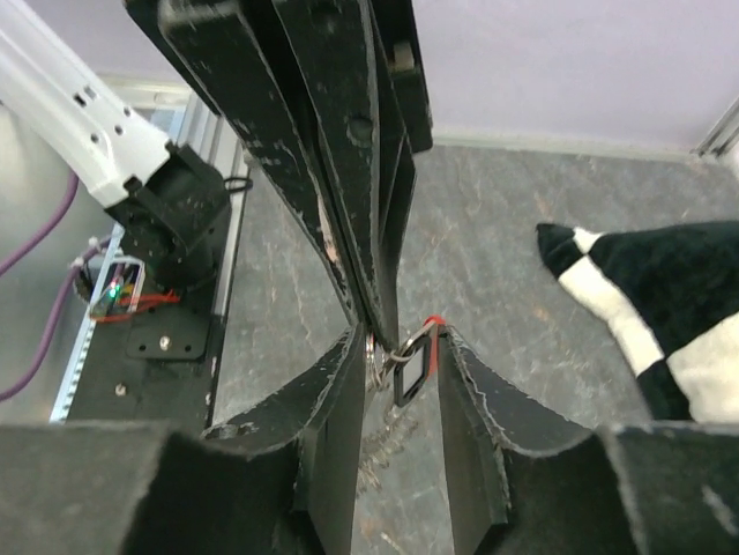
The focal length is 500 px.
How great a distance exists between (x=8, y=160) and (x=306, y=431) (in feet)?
2.202

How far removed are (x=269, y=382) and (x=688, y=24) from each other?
0.681 metres

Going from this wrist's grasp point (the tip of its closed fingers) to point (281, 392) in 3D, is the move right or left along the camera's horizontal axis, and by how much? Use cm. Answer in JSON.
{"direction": "left", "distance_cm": 2.6}

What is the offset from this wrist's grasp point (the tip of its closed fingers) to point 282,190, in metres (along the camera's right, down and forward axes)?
(-0.036, -0.044, 0.007)

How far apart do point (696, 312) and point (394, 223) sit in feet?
1.212

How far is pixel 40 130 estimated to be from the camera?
1.218ft

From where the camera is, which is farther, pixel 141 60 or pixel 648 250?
pixel 141 60

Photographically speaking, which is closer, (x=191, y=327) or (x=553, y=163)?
(x=191, y=327)

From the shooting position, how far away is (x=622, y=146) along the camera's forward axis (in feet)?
2.431

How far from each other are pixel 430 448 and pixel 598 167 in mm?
475

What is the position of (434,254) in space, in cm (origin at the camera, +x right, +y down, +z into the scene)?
(7.6, -2.6, 57.3)

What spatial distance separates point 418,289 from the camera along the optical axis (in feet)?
1.788

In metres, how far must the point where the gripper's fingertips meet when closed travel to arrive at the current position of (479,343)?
0.383

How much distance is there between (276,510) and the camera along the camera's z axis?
55 millimetres

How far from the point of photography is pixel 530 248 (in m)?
0.591

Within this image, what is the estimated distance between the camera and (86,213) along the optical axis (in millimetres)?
562

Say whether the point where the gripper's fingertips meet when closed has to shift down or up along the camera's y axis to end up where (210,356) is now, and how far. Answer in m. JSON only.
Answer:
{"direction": "down", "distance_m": 0.057}

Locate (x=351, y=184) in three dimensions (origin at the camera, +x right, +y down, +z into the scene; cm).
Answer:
(-0.5, -2.8, 15.3)

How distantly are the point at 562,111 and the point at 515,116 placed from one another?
0.235 ft

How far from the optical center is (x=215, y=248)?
1.743ft

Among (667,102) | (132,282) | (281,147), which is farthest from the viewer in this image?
(667,102)

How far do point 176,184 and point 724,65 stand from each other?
0.741 metres

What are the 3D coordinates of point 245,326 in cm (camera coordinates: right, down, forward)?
(-12.2, 4.8, 50.4)

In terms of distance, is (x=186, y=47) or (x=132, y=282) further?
(x=132, y=282)

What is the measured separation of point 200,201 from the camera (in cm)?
42.1

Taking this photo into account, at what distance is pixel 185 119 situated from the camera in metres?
0.657

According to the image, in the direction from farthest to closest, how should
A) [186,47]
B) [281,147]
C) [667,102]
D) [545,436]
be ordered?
1. [667,102]
2. [281,147]
3. [186,47]
4. [545,436]
